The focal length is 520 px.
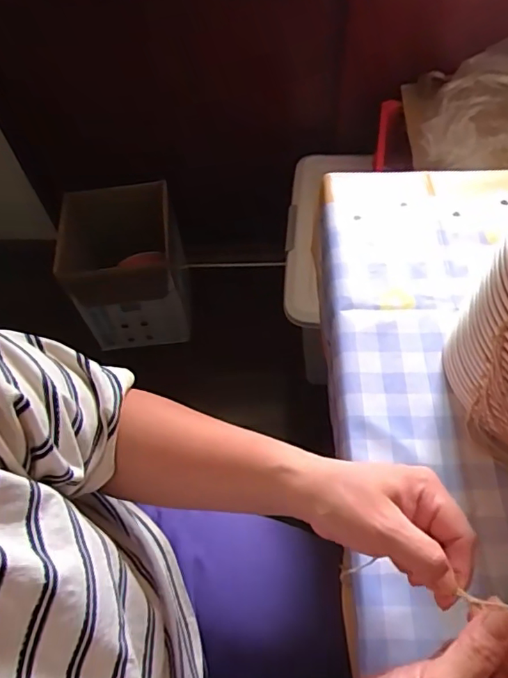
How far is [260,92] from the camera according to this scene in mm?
1003

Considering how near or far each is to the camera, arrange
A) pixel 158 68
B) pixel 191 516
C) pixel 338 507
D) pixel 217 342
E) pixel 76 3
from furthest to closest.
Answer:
pixel 217 342 > pixel 158 68 > pixel 76 3 > pixel 191 516 > pixel 338 507

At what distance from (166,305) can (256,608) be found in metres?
0.812

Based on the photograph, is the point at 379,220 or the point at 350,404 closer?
the point at 350,404

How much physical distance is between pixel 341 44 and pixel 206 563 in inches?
33.88

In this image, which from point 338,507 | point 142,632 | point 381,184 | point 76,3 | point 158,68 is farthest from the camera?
point 158,68

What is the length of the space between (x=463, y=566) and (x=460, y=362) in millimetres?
190

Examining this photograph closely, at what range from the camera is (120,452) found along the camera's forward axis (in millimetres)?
399

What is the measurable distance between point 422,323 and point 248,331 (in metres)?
0.858

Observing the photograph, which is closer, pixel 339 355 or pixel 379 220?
pixel 339 355

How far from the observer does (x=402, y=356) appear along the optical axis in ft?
1.595

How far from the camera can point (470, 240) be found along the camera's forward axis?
562mm

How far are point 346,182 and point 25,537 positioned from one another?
1.610 ft

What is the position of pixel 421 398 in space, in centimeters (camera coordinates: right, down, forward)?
(15.0, 5.3, 46.5)

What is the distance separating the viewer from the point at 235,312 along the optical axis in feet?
4.503

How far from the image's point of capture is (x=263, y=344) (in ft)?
4.330

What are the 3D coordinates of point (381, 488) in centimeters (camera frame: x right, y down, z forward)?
(7.8, 9.2, 31.9)

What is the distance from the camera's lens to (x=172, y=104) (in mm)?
1031

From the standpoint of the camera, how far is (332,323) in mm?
516

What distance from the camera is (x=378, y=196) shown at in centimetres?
59.1

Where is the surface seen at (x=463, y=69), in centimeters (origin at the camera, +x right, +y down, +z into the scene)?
(35.2, -45.4, 87.5)

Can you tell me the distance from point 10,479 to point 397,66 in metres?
0.975

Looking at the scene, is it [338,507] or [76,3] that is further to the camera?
[76,3]
